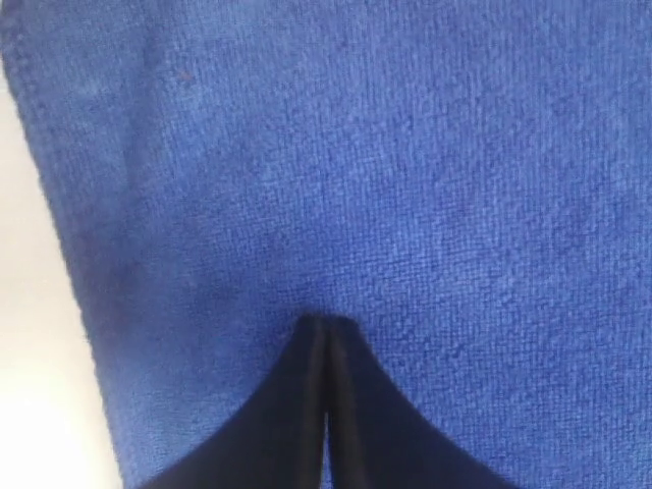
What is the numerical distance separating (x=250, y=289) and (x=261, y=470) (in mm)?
55

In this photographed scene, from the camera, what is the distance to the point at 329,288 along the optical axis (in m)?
0.112

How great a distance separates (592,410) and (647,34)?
0.078 meters

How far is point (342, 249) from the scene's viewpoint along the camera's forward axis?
110 millimetres

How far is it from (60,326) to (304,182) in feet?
0.228

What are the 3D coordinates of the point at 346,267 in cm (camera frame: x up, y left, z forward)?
(-1.0, -0.5, 11.0)

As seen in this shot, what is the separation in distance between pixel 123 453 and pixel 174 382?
2.5cm

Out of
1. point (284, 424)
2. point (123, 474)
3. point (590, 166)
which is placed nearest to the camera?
point (284, 424)

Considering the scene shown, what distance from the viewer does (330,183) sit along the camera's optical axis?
107mm

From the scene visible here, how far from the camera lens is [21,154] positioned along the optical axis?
11.5 cm

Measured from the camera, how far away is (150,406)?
0.123 meters

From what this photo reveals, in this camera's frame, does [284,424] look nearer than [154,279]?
Yes

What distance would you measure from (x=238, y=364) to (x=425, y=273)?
1.89 inches

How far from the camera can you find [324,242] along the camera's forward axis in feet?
0.360

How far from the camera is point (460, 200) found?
10.5cm

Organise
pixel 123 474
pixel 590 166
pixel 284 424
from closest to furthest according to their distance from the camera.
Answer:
pixel 284 424, pixel 590 166, pixel 123 474

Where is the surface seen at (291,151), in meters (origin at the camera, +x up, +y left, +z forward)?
(0.015, 0.007, 0.106)

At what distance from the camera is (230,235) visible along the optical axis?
0.111m

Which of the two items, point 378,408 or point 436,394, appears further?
point 436,394

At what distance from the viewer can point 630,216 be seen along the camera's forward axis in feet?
0.333

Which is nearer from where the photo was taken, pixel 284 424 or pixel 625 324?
pixel 284 424

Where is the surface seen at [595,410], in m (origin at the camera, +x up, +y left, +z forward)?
(-0.041, -0.059, 0.110)
